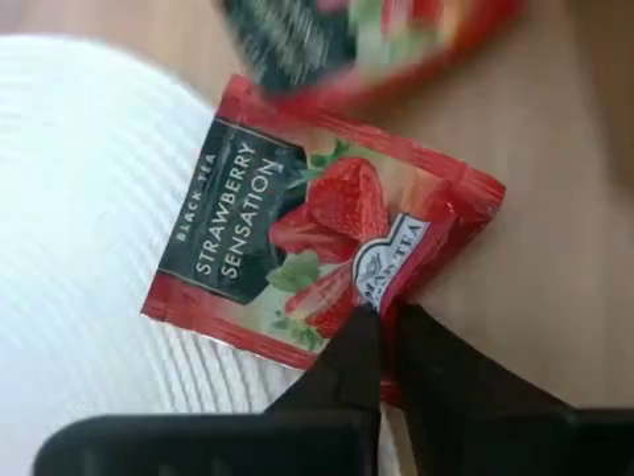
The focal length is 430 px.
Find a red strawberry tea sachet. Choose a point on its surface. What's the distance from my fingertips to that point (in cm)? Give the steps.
Where the fingertips would meet: at (381, 317), depth ~ 11.0 cm
Red strawberry tea sachet: at (330, 210), depth ~ 10.0 cm
Forward = object depth - fingertip depth = 10.0 - 11.0 = -1.0 cm
Right of the fingertips ~ -1.3 cm
Down from the fingertips ~ -2.6 cm
Straight-line distance = sqrt(forward**2 + right**2 + down**2) = sqrt((-1.0)**2 + (-1.3)**2 + (-2.6)**2) = 3.1 cm
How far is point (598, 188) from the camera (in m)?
0.085
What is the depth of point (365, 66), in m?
0.097
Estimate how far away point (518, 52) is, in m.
0.091
